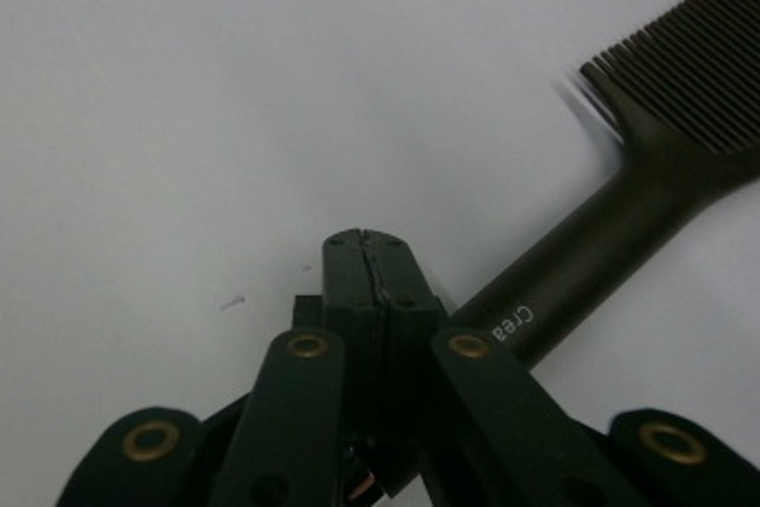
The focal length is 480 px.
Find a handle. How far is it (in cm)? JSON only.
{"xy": [529, 307], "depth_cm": 8.9}
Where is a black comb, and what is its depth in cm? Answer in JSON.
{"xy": [690, 82], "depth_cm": 12.6}
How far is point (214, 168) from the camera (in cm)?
12.1
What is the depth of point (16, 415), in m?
0.11
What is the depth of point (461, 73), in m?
0.13
